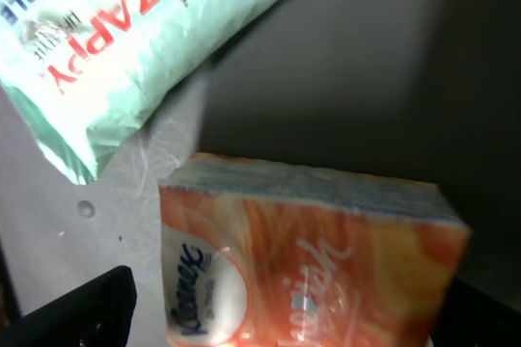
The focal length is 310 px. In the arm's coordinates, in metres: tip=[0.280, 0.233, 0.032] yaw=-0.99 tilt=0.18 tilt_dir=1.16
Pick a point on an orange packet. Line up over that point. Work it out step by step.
Orange packet: pixel (313, 252)
Going straight down, the gripper lands at: (272, 284)
Error right in the picture ≈ 0.012 m
Error up in the picture ≈ 0.022 m
Picture right, in the arm's axes = (cos(yaw), sin(yaw)) = (cos(-0.99), sin(-0.99)) = (0.549, -0.836)
Picture up, in the arm's axes = (-sin(yaw), cos(yaw)) = (0.836, 0.549)
Move = error right × picture right + error up × picture up = 0.012 × (0.549, -0.836) + 0.022 × (0.836, 0.549) = (0.025, 0.002) m
Goal = tip + move = (0.280, 0.233) + (0.025, 0.002) = (0.305, 0.235) m
Length of the move = √(0.025² + 0.002²) = 0.025 m
Lined up before the move (within 0.02 m)? 0.025 ≥ 0.02, so no
